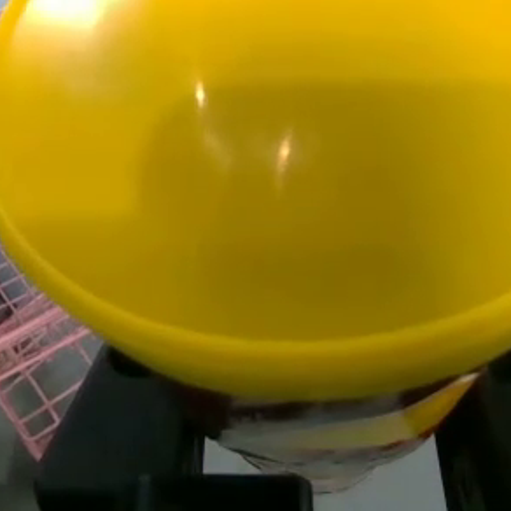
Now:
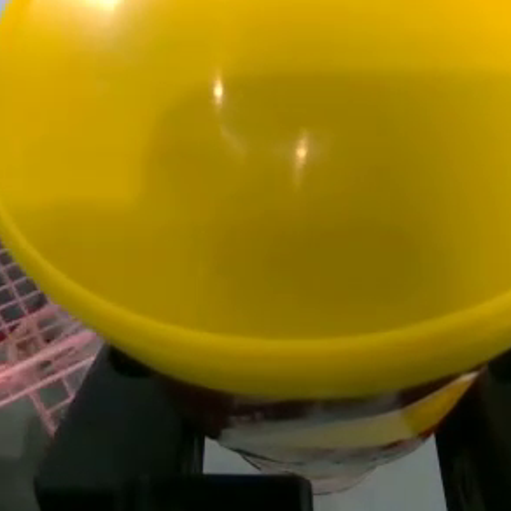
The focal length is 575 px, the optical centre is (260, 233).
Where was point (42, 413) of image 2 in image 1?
[18, 426]
